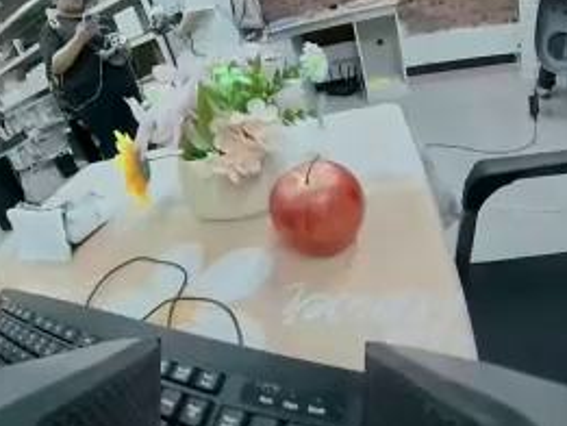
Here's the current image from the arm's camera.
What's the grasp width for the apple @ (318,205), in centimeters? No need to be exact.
8 centimeters, roughly.
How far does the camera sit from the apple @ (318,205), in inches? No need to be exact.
The camera is 10 inches from the apple @ (318,205).
